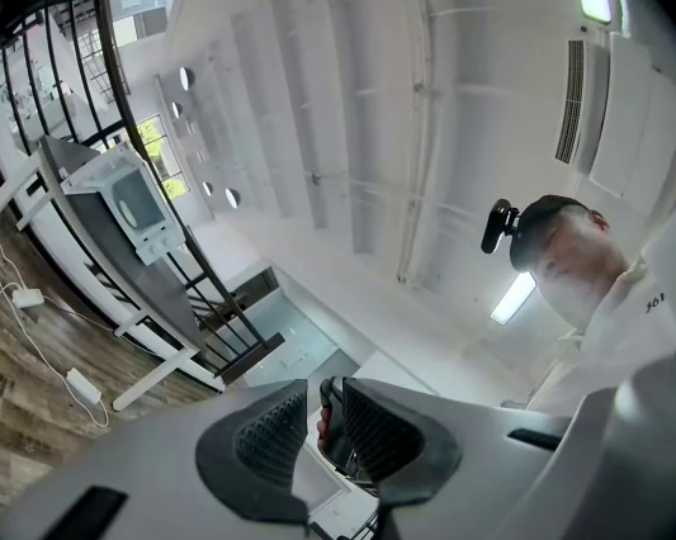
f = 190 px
Please tell me the depth of the spot at pixel (244, 240) as seen from the camera. (in meters) Round it. Answer in JSON.
Answer:
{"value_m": 5.7}
Please tell me the depth of the spot at pixel (306, 240) as seen from the camera. (in meters) Round it. Answer in JSON.
Answer:
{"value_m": 4.9}
Please tell me the depth of the spot at pixel (324, 432) as seen from the camera. (in meters) Round it. Answer in JSON.
Answer:
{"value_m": 0.2}
Please tell me the depth of the spot at pixel (213, 198) as seen from the camera. (in meters) Round it. Answer in JSON.
Answer:
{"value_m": 6.7}
